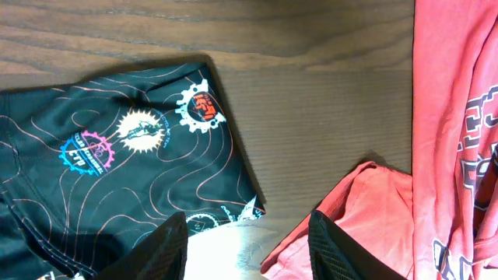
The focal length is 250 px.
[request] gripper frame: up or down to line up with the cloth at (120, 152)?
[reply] Down.
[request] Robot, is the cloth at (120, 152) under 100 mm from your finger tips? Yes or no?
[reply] No.
